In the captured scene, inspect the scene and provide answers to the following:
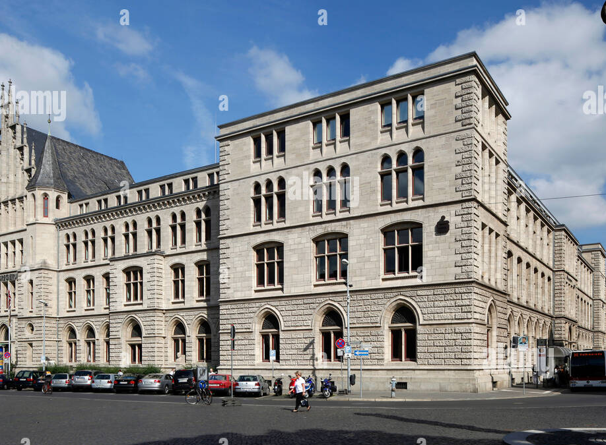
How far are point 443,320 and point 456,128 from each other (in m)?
10.4

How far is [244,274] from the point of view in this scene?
45994 millimetres

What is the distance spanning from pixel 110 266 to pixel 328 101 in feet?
86.4

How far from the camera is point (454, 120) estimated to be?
37.1m

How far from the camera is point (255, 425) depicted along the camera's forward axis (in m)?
19.9

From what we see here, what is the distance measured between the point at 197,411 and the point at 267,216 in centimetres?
2010

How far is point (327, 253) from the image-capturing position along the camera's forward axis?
1636 inches

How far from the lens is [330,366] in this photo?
40436 millimetres

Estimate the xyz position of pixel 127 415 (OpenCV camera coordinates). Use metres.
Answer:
(-6.20, 6.83, 24.52)

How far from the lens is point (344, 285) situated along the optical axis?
4030 centimetres

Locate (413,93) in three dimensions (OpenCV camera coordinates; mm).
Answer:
(6326, -7361, 38990)

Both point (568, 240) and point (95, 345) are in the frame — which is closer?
point (95, 345)

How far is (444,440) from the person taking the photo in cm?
1518

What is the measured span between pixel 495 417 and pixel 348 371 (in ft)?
50.8

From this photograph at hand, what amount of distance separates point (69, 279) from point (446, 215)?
4016 cm

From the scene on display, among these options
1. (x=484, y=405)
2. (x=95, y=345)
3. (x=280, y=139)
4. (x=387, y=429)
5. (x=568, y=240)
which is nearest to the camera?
(x=387, y=429)

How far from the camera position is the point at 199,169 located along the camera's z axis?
5429 centimetres

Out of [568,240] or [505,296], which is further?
[568,240]

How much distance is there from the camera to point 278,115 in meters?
44.9

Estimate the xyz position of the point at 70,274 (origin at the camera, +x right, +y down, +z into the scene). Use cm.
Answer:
(-2122, 477, 6343)

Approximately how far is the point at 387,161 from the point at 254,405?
54.9 feet

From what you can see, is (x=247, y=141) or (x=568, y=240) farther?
(x=568, y=240)

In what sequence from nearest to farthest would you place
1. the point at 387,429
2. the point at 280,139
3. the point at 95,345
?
1. the point at 387,429
2. the point at 280,139
3. the point at 95,345
